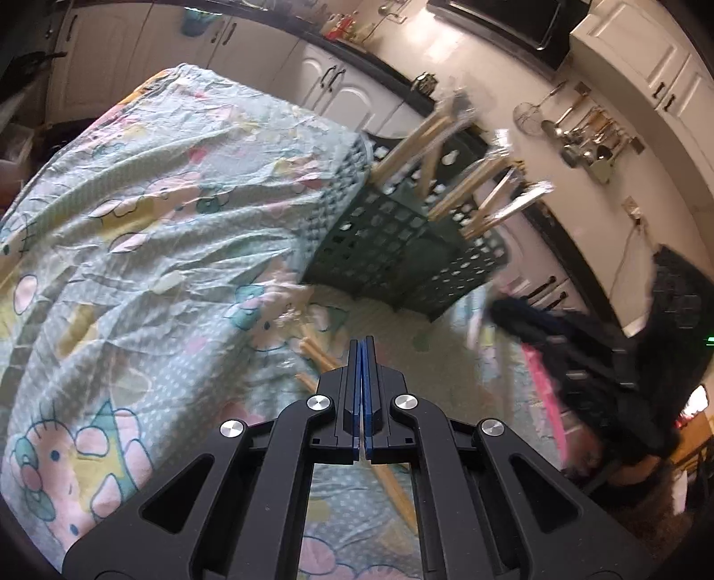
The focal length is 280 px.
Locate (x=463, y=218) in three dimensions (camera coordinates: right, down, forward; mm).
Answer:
(120, -74, 287)

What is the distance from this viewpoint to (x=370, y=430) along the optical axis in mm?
73

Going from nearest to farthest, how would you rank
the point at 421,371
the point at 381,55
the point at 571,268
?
1. the point at 421,371
2. the point at 571,268
3. the point at 381,55

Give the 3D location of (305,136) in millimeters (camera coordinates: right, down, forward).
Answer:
(-87, -251, 414)

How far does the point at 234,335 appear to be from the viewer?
156 millimetres

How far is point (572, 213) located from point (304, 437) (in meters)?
1.36

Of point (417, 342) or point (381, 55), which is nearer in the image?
point (417, 342)

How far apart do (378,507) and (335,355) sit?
0.12 meters

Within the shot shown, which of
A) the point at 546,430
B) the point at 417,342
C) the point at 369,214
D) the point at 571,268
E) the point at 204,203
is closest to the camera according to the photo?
the point at 369,214

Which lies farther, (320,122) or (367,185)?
(320,122)

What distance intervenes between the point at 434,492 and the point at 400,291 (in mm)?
230

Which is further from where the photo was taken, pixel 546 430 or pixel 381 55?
pixel 381 55

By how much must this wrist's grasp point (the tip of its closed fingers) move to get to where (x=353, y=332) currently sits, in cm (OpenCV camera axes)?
(-0.3, 0.6, 10.1)

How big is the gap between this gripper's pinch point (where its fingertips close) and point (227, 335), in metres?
0.08

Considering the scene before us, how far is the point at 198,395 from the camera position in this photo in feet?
0.41

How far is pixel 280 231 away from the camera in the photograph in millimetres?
252

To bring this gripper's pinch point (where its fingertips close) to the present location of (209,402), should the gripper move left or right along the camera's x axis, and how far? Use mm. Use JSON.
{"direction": "left", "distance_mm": 82}

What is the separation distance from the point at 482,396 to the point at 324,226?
0.26 m

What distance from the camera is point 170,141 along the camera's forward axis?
22.6cm

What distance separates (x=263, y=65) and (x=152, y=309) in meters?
1.50

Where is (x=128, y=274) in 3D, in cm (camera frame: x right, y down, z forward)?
(-15.5, -0.7, 14.0)

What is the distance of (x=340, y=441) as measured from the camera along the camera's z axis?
69 millimetres

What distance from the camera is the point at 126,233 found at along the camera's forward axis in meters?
0.15

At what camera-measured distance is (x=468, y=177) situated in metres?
0.15

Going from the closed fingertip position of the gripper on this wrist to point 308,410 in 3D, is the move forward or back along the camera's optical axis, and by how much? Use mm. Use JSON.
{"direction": "back", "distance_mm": 54}

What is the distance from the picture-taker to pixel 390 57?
1270 mm

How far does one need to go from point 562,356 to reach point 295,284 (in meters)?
0.20
